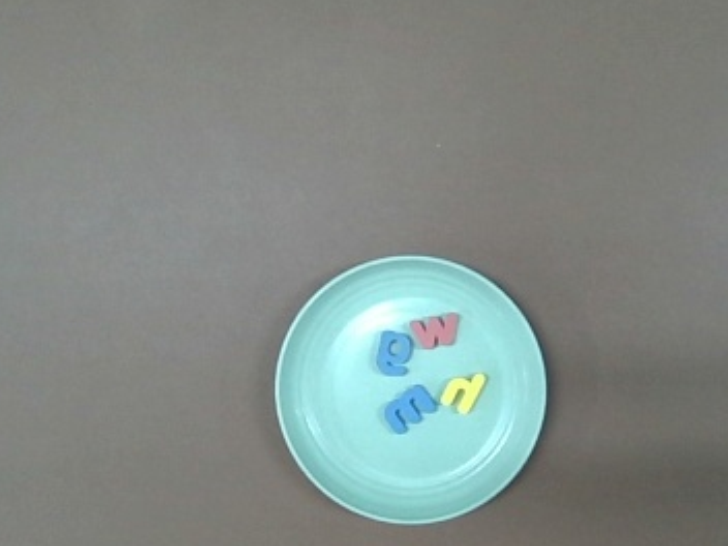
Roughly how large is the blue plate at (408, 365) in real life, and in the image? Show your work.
Actual size ≈ 19.9 cm
Edge pixels: (276, 390), (544, 390)
Size in pixels = 544 - 276 = 268 px
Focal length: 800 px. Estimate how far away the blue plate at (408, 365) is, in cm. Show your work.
Depth = focal length × actual size / size in pixels = 800 × 19.9 / 268 = 59.4 cm
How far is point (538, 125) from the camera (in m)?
0.595
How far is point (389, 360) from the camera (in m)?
0.608
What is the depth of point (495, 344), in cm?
60.3
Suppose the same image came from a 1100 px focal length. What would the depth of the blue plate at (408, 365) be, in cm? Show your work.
Depth = focal length × actual size / size in pixels = 1100 × 19.9 / 268 = 81.7 cm
